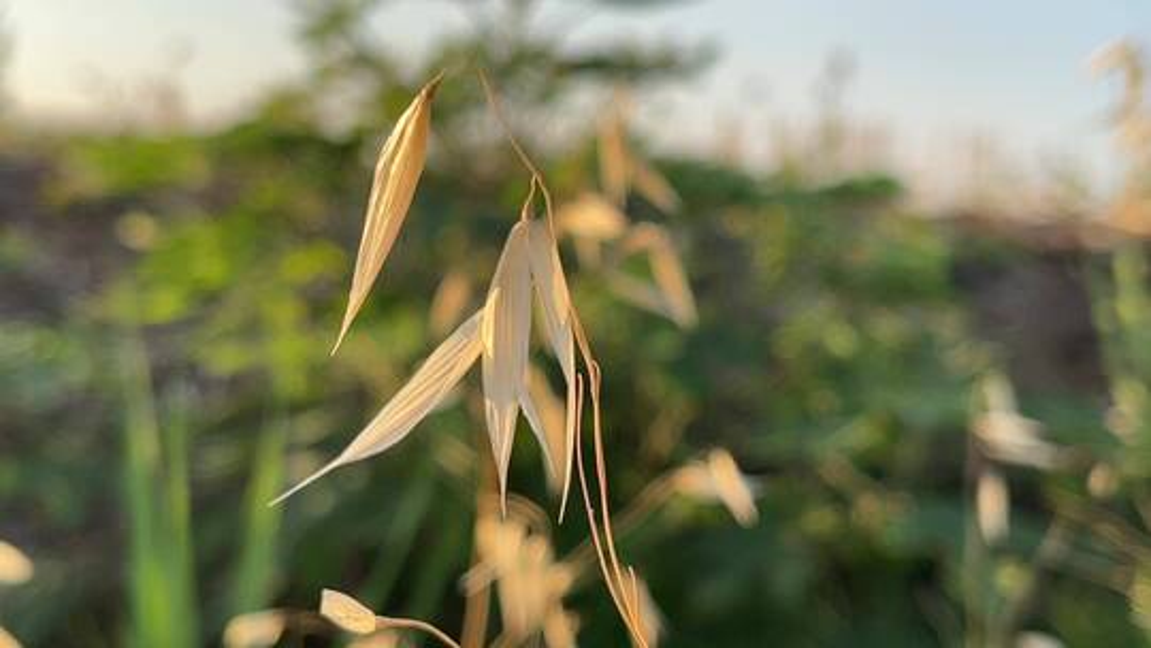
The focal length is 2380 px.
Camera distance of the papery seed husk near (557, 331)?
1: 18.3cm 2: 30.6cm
1
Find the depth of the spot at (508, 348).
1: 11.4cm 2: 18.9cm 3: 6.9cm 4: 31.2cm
2
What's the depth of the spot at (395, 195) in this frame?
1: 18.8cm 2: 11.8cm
1
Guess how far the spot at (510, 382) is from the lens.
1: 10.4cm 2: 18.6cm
2
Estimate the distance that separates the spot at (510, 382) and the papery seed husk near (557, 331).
0.7cm
